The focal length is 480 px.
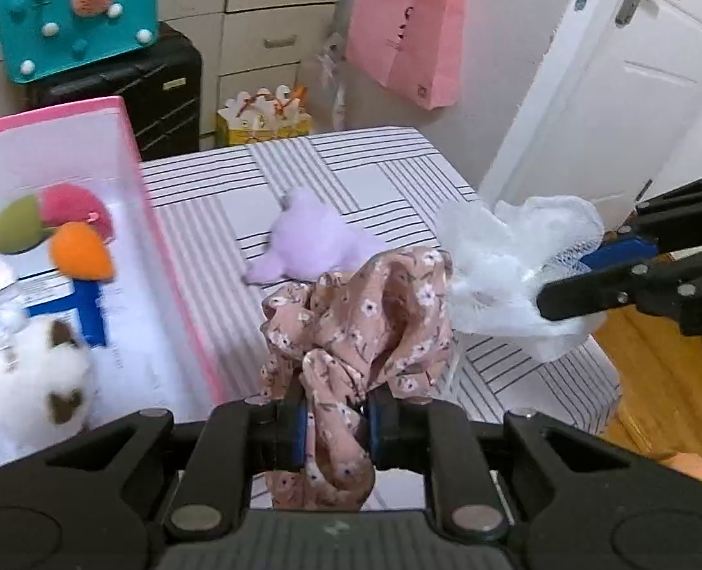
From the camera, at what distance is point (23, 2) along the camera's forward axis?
53.8cm

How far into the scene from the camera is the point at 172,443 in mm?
89

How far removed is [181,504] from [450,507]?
0.040m

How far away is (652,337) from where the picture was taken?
141.2 centimetres

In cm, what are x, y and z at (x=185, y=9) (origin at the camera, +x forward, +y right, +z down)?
(93.3, -38.2, -64.0)

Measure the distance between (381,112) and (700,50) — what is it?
3.157ft

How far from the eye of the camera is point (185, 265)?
372 millimetres

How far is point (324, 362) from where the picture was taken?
125mm

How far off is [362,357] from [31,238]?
32.3 cm

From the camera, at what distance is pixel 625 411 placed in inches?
47.49

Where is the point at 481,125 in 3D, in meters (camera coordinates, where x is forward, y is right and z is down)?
(0.950, 0.279, -0.334)

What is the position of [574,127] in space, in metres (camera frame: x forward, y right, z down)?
(0.986, 0.524, -0.361)

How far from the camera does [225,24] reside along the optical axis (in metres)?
1.035

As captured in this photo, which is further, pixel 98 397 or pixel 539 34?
pixel 539 34

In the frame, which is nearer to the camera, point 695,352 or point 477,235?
point 477,235

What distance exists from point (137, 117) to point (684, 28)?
1305 mm

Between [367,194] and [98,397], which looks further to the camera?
[367,194]

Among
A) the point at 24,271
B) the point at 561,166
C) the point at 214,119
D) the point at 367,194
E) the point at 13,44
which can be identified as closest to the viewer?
the point at 24,271

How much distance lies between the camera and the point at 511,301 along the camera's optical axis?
0.210m

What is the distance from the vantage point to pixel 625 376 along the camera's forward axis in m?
1.285

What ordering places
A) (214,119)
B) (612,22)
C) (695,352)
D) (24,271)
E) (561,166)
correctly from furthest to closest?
1. (695,352)
2. (214,119)
3. (561,166)
4. (612,22)
5. (24,271)

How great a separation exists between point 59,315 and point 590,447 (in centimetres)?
32.8

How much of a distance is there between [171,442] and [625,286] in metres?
0.176
